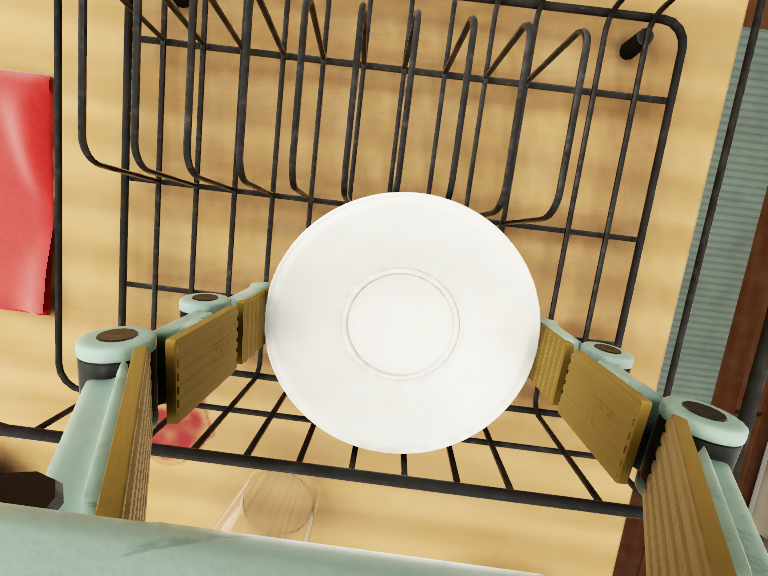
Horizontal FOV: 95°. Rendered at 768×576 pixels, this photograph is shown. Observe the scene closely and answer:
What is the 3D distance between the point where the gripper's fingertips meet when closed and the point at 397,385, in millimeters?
36

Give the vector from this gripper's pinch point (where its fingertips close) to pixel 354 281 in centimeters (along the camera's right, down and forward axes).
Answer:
(-2.6, -2.8, 0.0)

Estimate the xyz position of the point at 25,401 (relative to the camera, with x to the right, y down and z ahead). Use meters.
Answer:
(-0.332, 0.105, 0.326)

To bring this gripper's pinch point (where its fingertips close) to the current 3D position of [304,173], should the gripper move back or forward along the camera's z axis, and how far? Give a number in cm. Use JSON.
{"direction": "forward", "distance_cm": 9.4}

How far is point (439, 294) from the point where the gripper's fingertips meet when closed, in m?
0.031

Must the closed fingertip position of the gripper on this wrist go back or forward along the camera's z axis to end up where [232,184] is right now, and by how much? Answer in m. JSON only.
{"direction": "forward", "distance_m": 0.074}

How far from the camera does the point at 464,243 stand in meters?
0.184

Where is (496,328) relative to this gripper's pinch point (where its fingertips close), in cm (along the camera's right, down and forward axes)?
(5.4, -0.2, -0.3)

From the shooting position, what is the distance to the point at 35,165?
0.291m

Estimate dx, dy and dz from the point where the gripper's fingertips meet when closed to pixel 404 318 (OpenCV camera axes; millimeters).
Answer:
(3, -7, 5)

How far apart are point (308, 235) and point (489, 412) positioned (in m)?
0.140

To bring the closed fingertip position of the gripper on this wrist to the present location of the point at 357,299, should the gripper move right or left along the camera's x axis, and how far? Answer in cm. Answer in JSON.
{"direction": "left", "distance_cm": 2.4}

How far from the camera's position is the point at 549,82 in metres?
0.278

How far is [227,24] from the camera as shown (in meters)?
0.228

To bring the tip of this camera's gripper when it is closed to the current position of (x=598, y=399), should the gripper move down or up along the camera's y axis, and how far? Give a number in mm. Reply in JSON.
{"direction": "down", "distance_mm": 18}

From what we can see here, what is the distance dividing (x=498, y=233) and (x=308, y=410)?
0.144m

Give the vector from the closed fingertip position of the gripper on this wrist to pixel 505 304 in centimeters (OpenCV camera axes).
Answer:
(5.7, -1.6, -0.8)

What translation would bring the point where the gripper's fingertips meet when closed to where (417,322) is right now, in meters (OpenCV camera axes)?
(0.011, -0.005, 0.006)

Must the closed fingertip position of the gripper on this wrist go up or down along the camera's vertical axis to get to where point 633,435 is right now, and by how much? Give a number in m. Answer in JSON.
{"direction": "down", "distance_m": 0.024}

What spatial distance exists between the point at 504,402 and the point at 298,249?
0.141m
